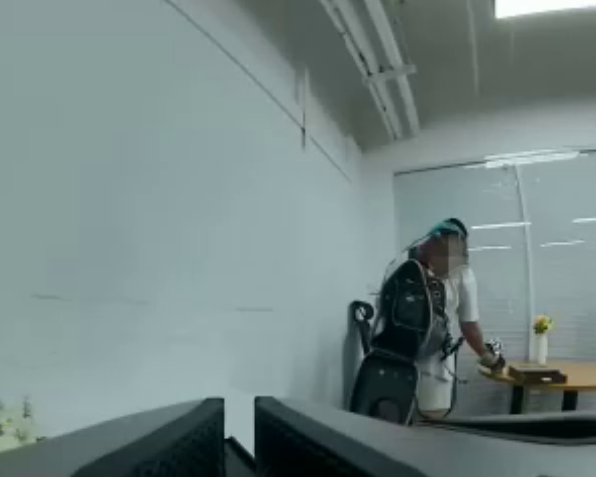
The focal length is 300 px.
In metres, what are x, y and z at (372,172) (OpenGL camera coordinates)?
(0.753, 0.654, -3.068)

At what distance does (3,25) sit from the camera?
0.40 m

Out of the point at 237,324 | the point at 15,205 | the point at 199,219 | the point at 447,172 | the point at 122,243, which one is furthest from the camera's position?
the point at 447,172

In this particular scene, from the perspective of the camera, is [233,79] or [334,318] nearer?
[233,79]

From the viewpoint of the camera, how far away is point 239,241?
1.14 metres

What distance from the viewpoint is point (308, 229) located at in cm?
172.2

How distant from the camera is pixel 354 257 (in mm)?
2518

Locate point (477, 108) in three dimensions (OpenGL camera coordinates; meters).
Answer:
(1.770, 1.253, -2.757)

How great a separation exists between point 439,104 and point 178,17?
2765mm

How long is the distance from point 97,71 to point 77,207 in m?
0.37

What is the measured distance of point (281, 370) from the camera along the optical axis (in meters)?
1.36

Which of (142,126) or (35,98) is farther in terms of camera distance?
(142,126)

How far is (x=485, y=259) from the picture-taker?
100.02 inches

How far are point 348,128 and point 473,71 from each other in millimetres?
1397

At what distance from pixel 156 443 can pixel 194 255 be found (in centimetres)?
90.1

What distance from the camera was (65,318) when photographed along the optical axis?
0.53 meters

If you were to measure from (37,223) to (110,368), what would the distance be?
0.39m

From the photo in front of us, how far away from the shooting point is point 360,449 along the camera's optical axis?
0.07 m

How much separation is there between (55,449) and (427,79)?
3.69 meters

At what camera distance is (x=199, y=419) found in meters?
0.09

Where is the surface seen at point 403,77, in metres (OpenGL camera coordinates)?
(0.799, 1.174, -2.135)

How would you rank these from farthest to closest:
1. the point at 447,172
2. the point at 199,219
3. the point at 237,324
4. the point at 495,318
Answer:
the point at 447,172, the point at 495,318, the point at 237,324, the point at 199,219

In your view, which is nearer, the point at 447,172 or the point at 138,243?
the point at 138,243
